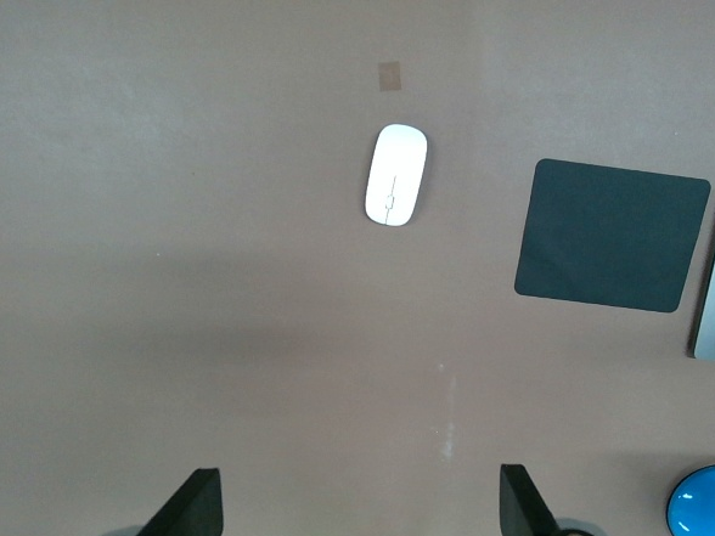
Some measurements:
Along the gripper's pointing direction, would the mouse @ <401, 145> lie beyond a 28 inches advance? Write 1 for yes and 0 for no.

0

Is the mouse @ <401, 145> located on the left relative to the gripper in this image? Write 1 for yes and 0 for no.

0

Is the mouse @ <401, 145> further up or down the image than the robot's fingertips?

up

